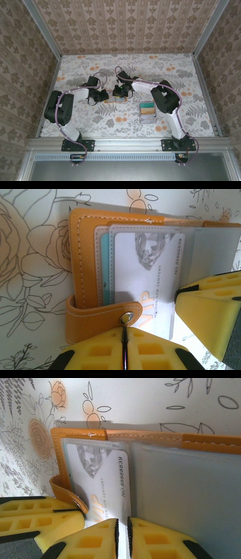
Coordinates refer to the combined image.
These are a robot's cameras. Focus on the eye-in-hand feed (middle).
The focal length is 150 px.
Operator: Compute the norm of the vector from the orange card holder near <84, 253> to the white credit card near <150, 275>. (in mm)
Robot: approximately 45 mm
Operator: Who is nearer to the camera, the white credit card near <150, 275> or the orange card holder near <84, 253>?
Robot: the orange card holder
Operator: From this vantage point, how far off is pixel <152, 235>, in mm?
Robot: approximately 87 mm
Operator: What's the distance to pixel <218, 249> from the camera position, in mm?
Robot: approximately 135 mm
